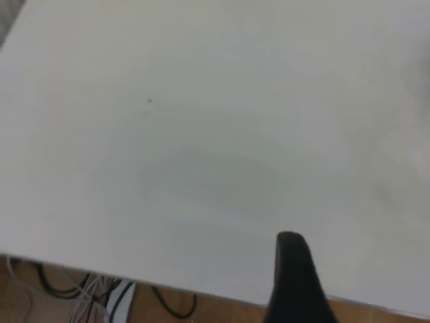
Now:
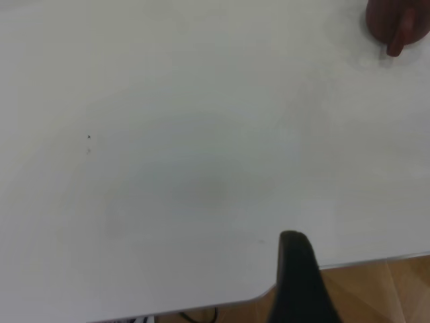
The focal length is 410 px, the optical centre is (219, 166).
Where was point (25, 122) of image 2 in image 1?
[97, 66]
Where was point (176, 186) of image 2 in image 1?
[220, 173]
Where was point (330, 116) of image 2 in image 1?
[388, 155]
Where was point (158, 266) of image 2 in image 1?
[182, 242]
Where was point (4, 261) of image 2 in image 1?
[39, 188]
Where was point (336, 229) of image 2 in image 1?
[362, 265]
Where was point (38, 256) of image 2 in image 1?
[73, 194]
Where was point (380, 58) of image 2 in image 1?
out of view
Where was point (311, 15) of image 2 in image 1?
[397, 54]
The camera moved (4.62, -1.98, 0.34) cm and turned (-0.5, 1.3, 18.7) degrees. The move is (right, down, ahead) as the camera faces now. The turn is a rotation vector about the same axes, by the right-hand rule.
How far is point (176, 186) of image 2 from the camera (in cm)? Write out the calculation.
Same point in image 1: (220, 173)
Lens distortion: small
Corrected for the turn = (220, 173) rotated by (0.5, -1.3, -18.7) degrees = (212, 170)
Disparity in x = 212 − 176 = 36 px
Pixels from centre = 212 − 219 = -7 px
Depth = (focal length × move right − pixels from centre × move ahead) / disparity = (410 × 4.62 − (-7) × 0.34) / 36 = (1894.2 − (-2.38)) / 36 = 1896.58 / 36 = 52.7 cm
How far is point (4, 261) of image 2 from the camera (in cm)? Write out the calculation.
Same point in image 1: (39, 188)
Lens distortion: small
Corrected for the turn = (39, 188) rotated by (0.5, -1.3, -18.7) degrees = (44, 243)
Disparity in x = 44 − 4 = 40 px
Pixels from centre = 44 − 219 = -175 px
Depth = (focal length × move right − pixels from centre × move ahead) / disparity = (410 × 4.62 − (-175) × 0.34) / 40 = (1894.2 − (-59.5)) / 40 = 1953.7 / 40 = 48.8 cm
